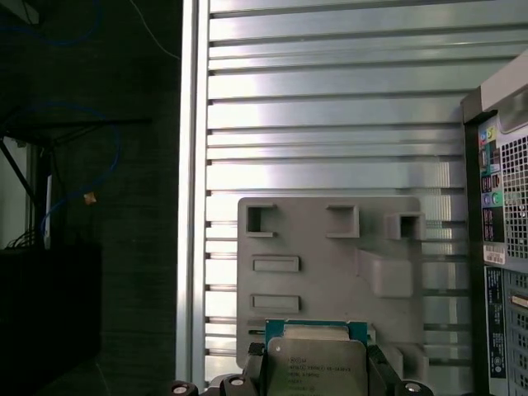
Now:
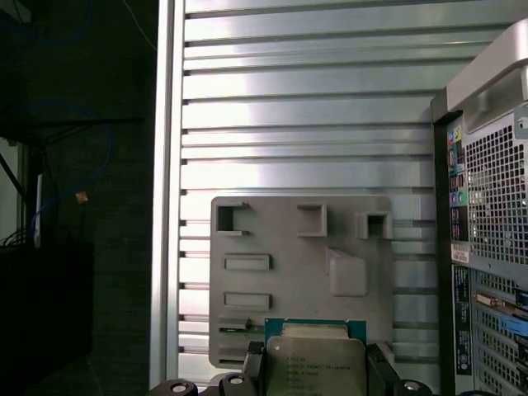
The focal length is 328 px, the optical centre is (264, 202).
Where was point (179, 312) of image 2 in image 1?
[205, 314]
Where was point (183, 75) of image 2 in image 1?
[208, 75]
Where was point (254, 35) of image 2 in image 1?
[280, 35]
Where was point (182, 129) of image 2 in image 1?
[207, 130]
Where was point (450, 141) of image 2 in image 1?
[482, 141]
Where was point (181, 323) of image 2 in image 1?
[207, 326]
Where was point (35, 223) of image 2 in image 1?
[44, 224]
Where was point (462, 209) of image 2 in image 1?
[496, 209]
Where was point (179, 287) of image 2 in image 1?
[205, 289]
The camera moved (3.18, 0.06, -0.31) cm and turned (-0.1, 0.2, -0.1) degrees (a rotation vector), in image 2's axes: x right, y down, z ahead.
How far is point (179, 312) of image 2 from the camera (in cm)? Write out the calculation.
In image 1: (205, 314)
Lens distortion: small
Corrected for the turn = (205, 314) rotated by (0.1, -0.2, 0.1) degrees = (204, 313)
Shift in x = 204 - 179 = 25 px
Pixels from centre = 204 - 264 = -60 px
Depth = (focal length · move right - pixels from centre · move ahead) / shift = (328 · 3.18 - (-60) · (-0.31)) / 25 = (1043.04 - 18.6) / 25 = 1024.44 / 25 = 41.0 cm
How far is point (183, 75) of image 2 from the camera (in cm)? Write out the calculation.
In image 1: (208, 75)
Lens distortion: small
Corrected for the turn = (208, 75) rotated by (0.1, -0.2, 0.1) degrees = (207, 74)
Shift in x = 207 - 183 = 24 px
Pixels from centre = 207 - 264 = -57 px
Depth = (focal length · move right - pixels from centre · move ahead) / shift = (328 · 3.18 - (-57) · (-0.31)) / 24 = (1043.04 - 17.67) / 24 = 1025.37 / 24 = 42.7 cm
